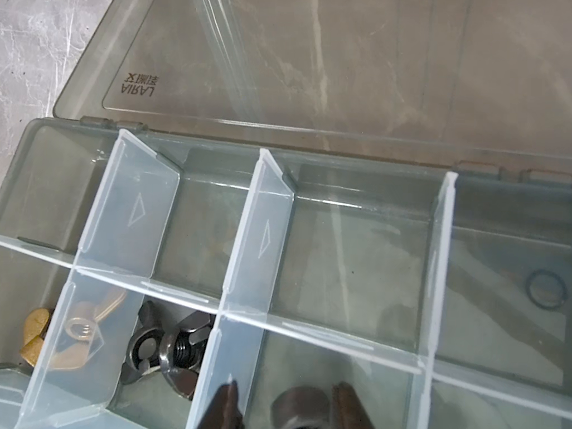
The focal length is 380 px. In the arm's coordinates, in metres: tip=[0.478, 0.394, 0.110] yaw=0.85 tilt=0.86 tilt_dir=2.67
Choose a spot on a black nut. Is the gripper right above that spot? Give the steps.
Black nut: pixel (301, 406)
Spot straight below the gripper: (331, 372)
Error right in the image ≈ -0.011 m
Error up in the image ≈ -0.011 m
Image right, in the arm's axes = (cos(yaw), sin(yaw)) = (cos(0.85), sin(0.85)) = (0.660, 0.751)
Image up, in the arm's axes = (-sin(yaw), cos(yaw)) = (-0.751, 0.660)
Move = error right × image right + error up × image up = -0.011 × (0.660, 0.751) + (-0.011) × (-0.751, 0.660) = (0.001, -0.016) m
Goal = tip + move = (0.478, 0.394) + (0.001, -0.016) = (0.479, 0.378) m
Distance to move = √(0.001² + (-0.016)²) = 0.016 m
Lined up (within 0.02 m)? 0.016 < 0.02, so yes
